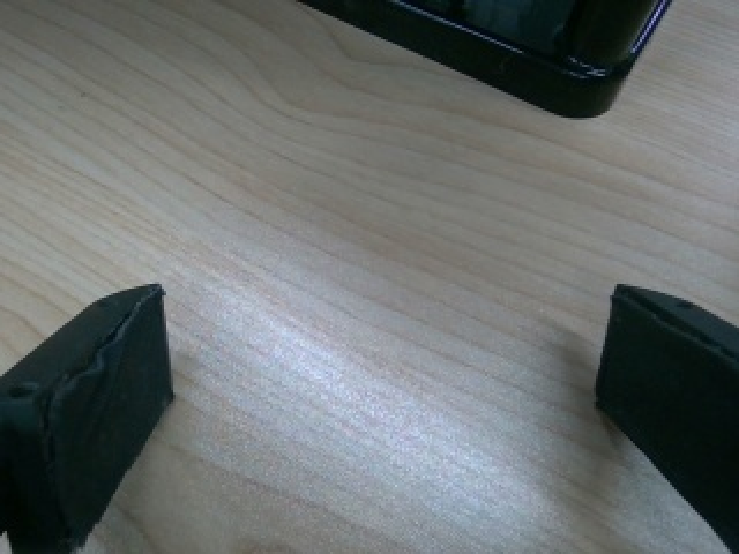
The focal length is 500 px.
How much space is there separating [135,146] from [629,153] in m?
0.126

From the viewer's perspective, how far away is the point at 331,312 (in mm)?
106

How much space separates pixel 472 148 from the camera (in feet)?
0.425

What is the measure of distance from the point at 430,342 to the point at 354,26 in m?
0.102

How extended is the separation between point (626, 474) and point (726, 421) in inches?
1.33

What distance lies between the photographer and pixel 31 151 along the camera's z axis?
12.3 centimetres

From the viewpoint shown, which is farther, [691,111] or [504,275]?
[691,111]

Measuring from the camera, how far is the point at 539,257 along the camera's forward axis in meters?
0.115

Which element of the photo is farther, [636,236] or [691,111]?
[691,111]

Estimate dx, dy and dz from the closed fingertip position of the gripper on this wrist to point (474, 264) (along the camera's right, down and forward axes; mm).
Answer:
(21, -9, 0)

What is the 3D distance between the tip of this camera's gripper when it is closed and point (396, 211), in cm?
2.3

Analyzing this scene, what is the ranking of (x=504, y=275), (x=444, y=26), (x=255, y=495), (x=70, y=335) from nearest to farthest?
1. (x=70, y=335)
2. (x=255, y=495)
3. (x=504, y=275)
4. (x=444, y=26)

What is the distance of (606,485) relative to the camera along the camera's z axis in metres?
0.092

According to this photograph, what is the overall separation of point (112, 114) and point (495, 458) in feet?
0.412

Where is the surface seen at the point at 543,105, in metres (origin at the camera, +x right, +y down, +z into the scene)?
(0.046, -0.046, 0.137)

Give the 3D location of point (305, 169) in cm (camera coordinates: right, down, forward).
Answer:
(-1.6, -2.7, 12.4)

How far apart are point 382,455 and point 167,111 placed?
0.103 m

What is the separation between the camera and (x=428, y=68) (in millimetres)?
143

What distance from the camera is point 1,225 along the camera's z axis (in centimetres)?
11.3

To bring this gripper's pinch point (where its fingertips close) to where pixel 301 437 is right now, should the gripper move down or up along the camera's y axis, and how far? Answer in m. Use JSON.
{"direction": "down", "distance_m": 0.024}

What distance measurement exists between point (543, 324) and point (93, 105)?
128 mm

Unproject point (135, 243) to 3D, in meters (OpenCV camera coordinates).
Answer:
(-0.054, -0.008, 0.112)

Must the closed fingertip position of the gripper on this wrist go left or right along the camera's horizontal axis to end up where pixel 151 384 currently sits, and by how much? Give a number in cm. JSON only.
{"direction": "left", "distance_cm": 3.7}

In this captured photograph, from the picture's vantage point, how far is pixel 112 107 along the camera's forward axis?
13.2 centimetres

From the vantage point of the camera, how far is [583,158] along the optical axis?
0.130m

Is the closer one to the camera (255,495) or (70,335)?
(70,335)

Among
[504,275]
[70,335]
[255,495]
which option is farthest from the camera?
[504,275]
